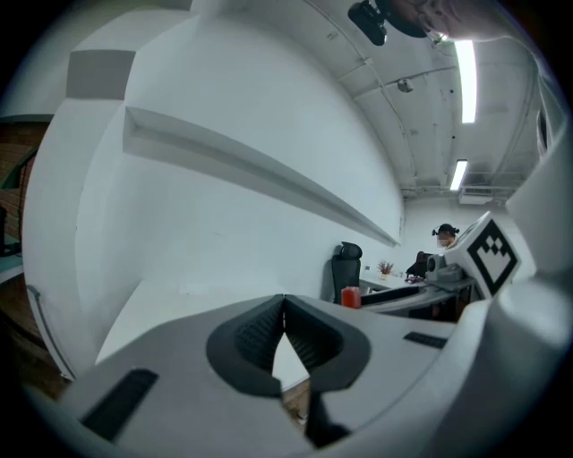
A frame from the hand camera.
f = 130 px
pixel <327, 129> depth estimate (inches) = 35.7
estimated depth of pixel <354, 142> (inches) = 47.1
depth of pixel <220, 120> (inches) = 18.0
